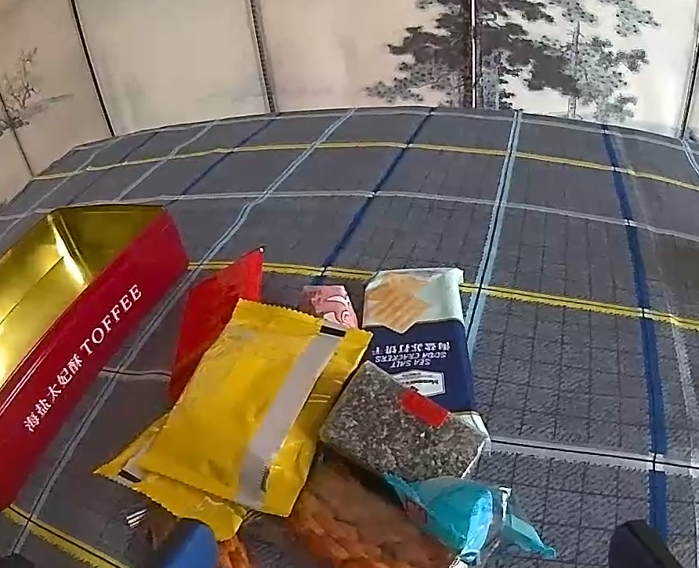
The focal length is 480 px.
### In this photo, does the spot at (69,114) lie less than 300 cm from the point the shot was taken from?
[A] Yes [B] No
A

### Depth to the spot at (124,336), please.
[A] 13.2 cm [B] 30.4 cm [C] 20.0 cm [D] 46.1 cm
B

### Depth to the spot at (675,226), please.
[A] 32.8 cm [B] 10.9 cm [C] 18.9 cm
A

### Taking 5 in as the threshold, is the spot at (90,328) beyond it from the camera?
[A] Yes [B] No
A

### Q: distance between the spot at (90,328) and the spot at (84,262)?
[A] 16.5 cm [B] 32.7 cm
A

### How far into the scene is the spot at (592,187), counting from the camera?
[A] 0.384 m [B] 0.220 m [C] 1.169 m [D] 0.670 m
A

